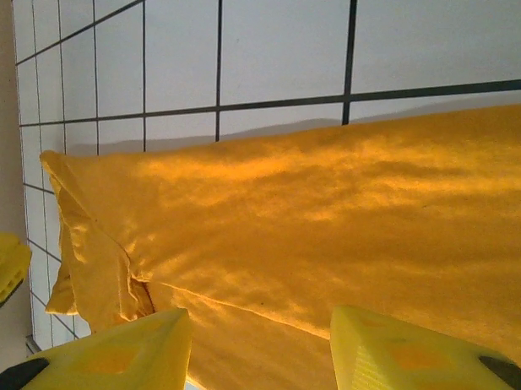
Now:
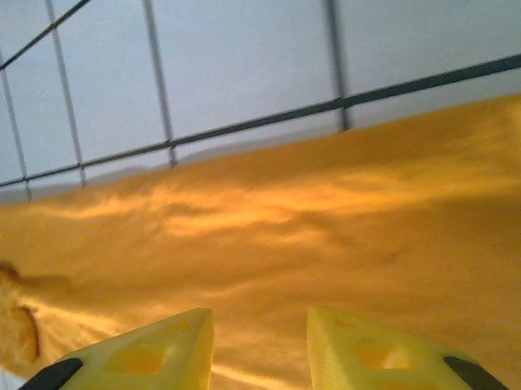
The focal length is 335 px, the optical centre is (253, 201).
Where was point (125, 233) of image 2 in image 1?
[261, 185]
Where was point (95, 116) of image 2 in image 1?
[252, 58]
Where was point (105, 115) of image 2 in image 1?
[267, 58]
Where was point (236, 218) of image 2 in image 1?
[427, 188]
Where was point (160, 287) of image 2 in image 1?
[293, 246]
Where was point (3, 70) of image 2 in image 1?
[144, 1]
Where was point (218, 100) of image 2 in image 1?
[433, 56]
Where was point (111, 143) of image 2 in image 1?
[267, 89]
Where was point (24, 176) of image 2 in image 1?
[144, 111]
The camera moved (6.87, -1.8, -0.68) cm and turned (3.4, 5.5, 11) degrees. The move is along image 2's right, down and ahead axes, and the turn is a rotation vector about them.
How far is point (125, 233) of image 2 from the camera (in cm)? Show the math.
Same point in image 1: (261, 185)
Lens distortion: small
With the camera's turn undone = (261, 185) rotated by (-3.4, -5.5, -11) degrees = (228, 207)
Parallax in x = 228 − 125 = 103 px
Pixels from centre = 228 − 253 = -25 px
Depth = (focal length × move right − pixels from centre × move ahead) ÷ parallax = (335 × 6.87 − (-25) × (-0.68)) ÷ 103 = (2301.45 − 17) ÷ 103 = 2284.45 ÷ 103 = 22.2 cm
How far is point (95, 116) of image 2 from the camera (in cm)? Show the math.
Same point in image 1: (252, 58)
Lens distortion: small
With the camera's turn undone = (252, 58) rotated by (-3.4, -5.5, -11) degrees = (195, 86)
Parallax in x = 195 − 95 = 100 px
Pixels from centre = 195 − 253 = -58 px
Depth = (focal length × move right − pixels from centre × move ahead) ÷ parallax = (335 × 6.87 − (-58) × (-0.68)) ÷ 100 = (2301.45 − 39.44) ÷ 100 = 2262.01 ÷ 100 = 22.6 cm
